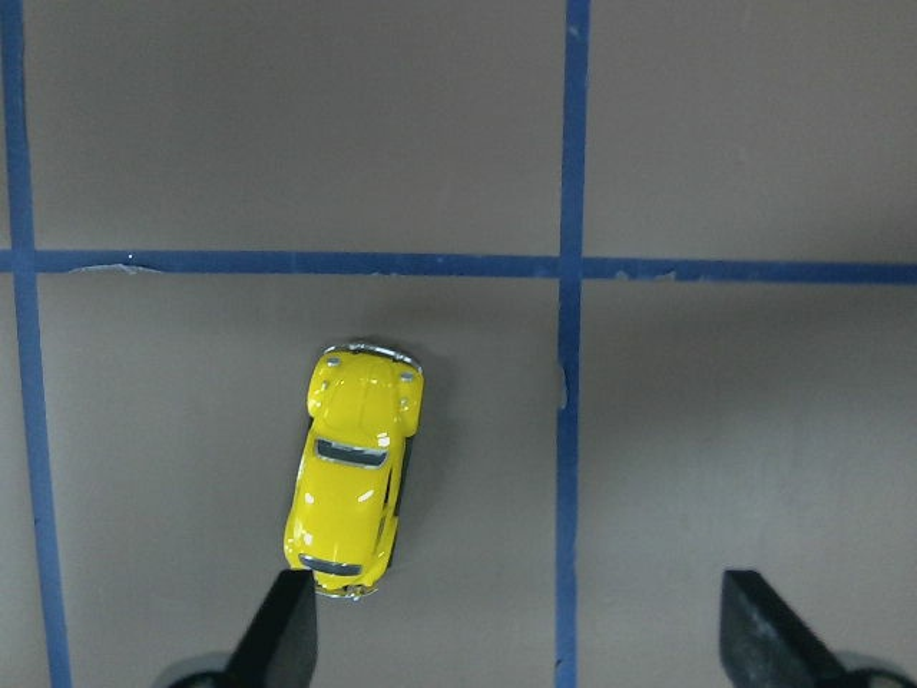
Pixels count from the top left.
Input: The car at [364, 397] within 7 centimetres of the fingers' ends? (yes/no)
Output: No
